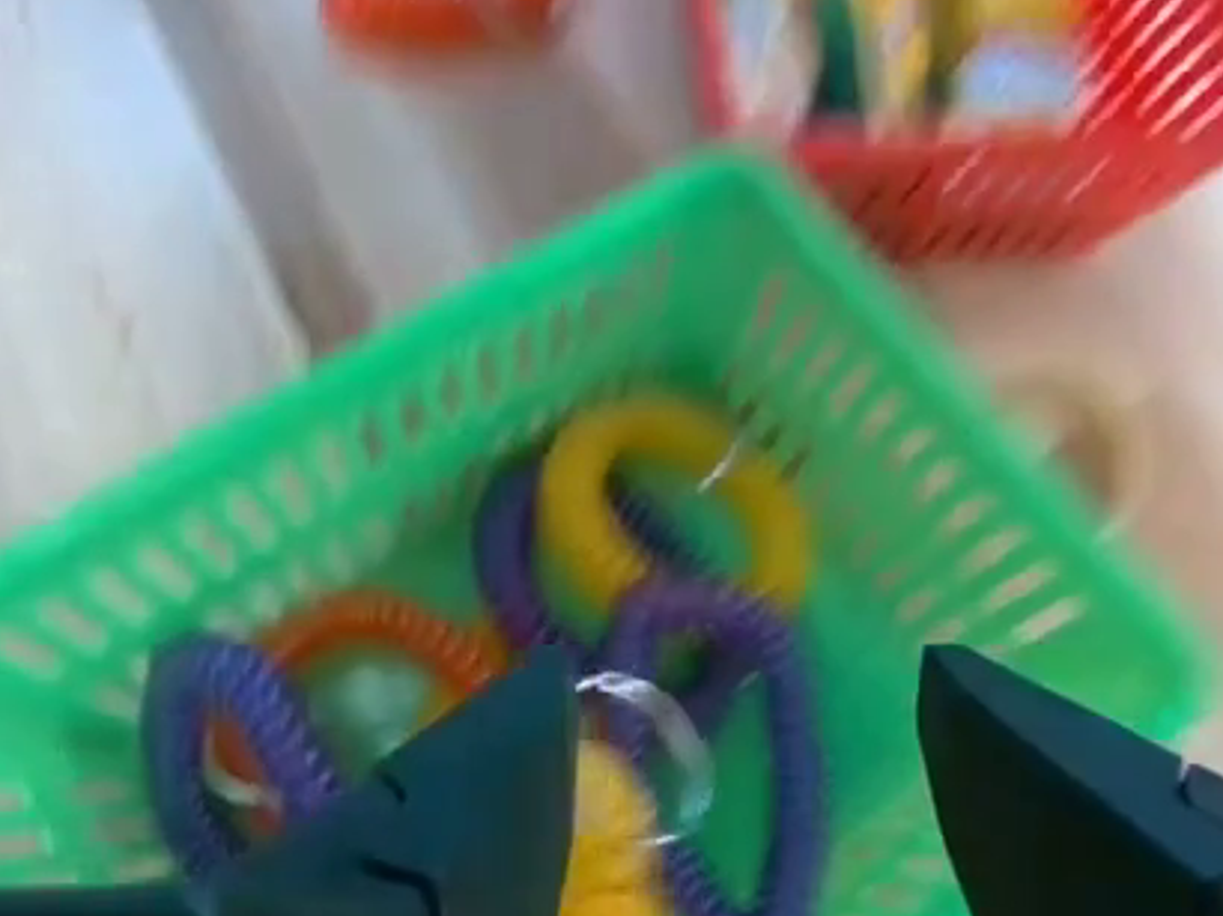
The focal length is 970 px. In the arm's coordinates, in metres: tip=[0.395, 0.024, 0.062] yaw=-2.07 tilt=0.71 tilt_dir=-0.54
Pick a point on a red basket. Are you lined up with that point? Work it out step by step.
Red basket: pixel (1197, 79)
Spot straight below the gripper: (727, 739)
Gap right in the image ~ 0.098 m
Gap up in the image ~ 0.132 m
Image right, in the arm's axes = (cos(yaw), sin(yaw)) = (cos(-2.07), sin(-2.07)) = (-0.479, -0.878)
Image up, in the arm's axes = (-sin(yaw), cos(yaw)) = (0.878, -0.479)
Move = gap right * image right + gap up * image up = 0.098 * (-0.479, -0.878) + 0.132 * (0.878, -0.479) = (0.069, -0.149) m
Target = tip + move = (0.395, 0.024) + (0.069, -0.149) = (0.464, -0.125) m
Length of the move = sqrt(0.069**2 + (-0.149)**2) = 0.164 m
Lined up (within 0.02 m)? 0.164 >= 0.02, so no
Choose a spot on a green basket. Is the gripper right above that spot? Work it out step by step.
Green basket: pixel (705, 293)
Spot straight below the gripper: (727, 739)
Gap right in the image ~ -0.004 m
Gap up in the image ~ 0.076 m
Image right, in the arm's axes = (cos(yaw), sin(yaw)) = (cos(-2.07), sin(-2.07)) = (-0.479, -0.878)
Image up, in the arm's axes = (-sin(yaw), cos(yaw)) = (0.878, -0.479)
Move = gap right * image right + gap up * image up = -0.004 * (-0.479, -0.878) + 0.076 * (0.878, -0.479) = (0.069, -0.033) m
Target = tip + move = (0.395, 0.024) + (0.069, -0.033) = (0.464, -0.009) m
Length of the move = sqrt(0.069**2 + (-0.033)**2) = 0.076 m
Lined up (within 0.02 m)? 0.076 >= 0.02, so no
